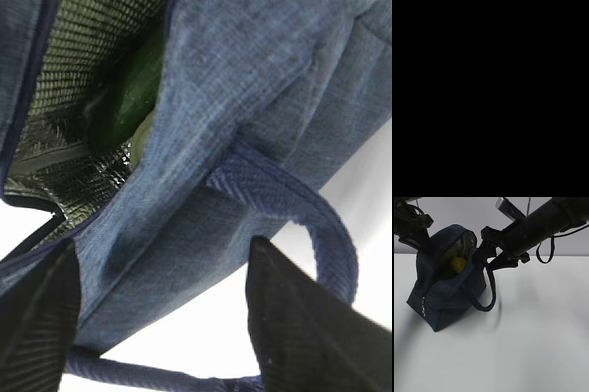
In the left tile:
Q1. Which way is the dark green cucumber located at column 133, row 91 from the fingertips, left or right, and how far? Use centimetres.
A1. About 1.3 centimeters left.

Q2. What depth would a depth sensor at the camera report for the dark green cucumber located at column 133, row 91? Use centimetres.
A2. Depth: 24.9 centimeters.

